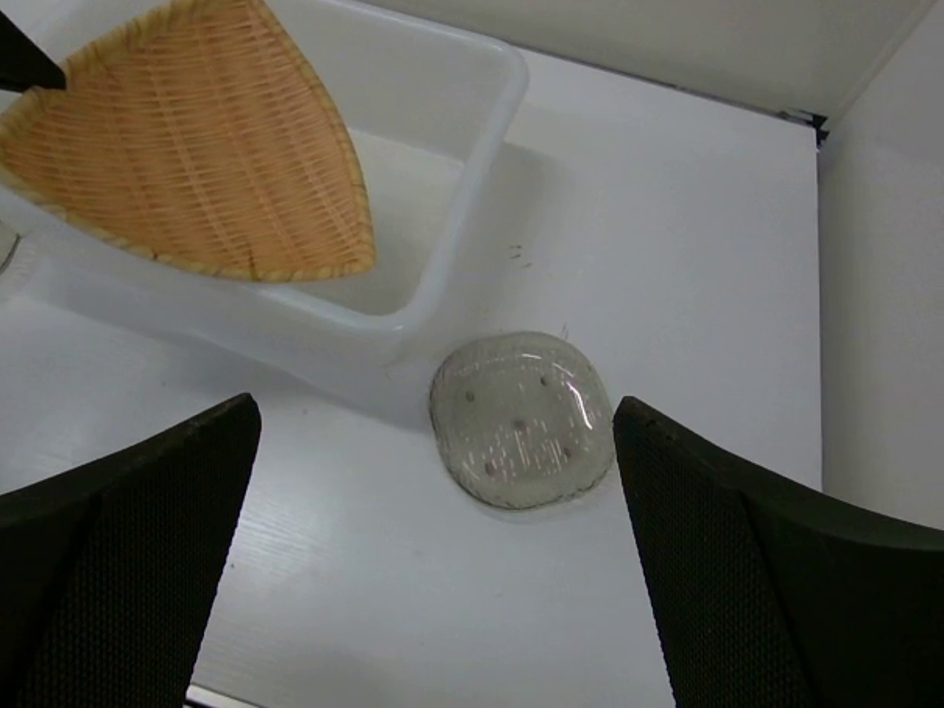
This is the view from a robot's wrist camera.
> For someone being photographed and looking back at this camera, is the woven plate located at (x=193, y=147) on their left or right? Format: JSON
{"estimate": "right"}
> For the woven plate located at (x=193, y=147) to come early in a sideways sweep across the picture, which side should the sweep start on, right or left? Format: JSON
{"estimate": "left"}
